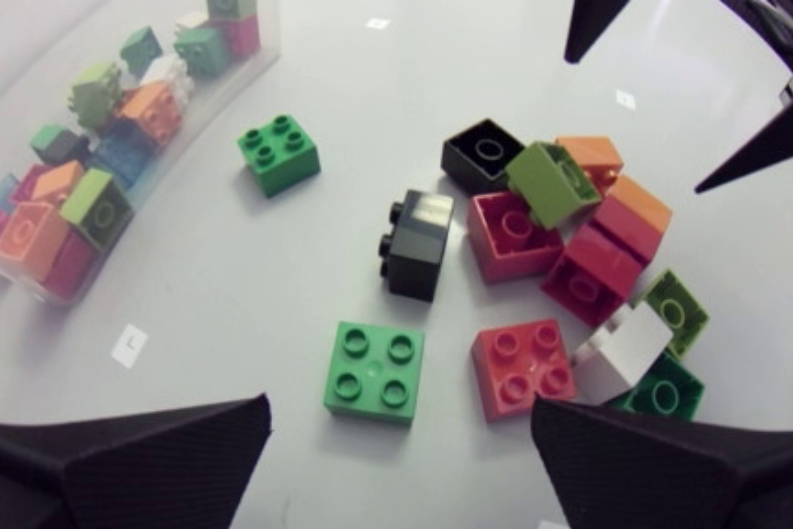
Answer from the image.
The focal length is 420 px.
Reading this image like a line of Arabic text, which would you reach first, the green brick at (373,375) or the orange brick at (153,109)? the green brick
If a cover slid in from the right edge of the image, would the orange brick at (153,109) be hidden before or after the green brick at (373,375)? after
